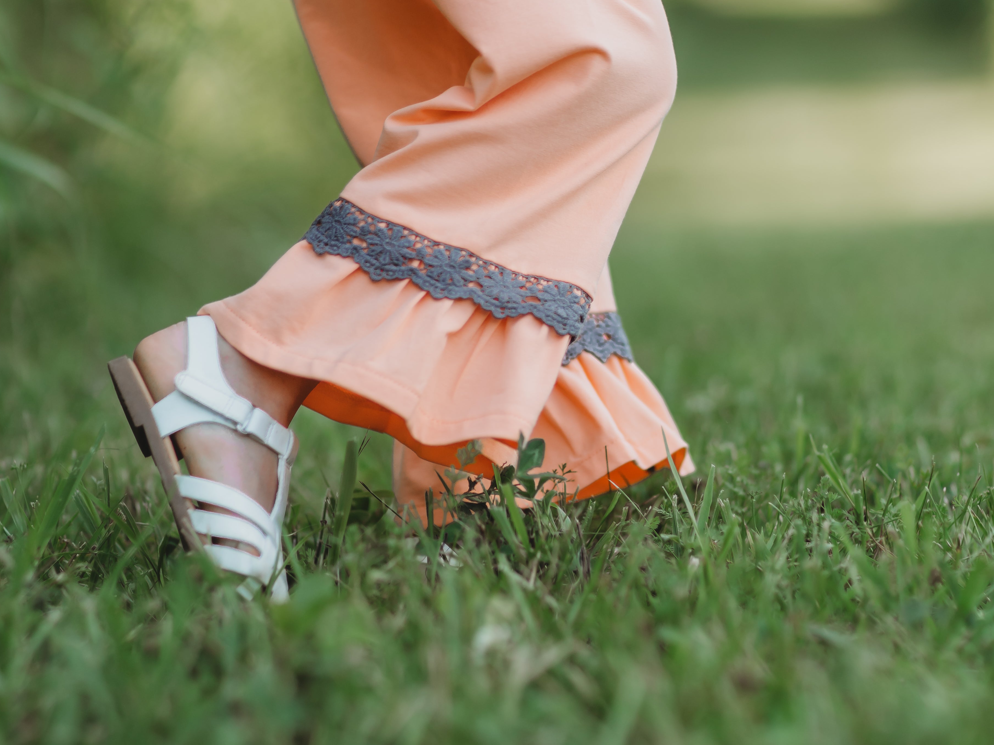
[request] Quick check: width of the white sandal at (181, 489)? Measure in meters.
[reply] 0.063 m or so.
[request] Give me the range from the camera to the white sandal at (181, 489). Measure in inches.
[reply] 37.4 in.
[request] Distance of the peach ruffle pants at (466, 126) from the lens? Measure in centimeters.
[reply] It's about 97.6 cm away.
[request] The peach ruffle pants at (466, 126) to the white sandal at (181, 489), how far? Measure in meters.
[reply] About 0.220 m apart.
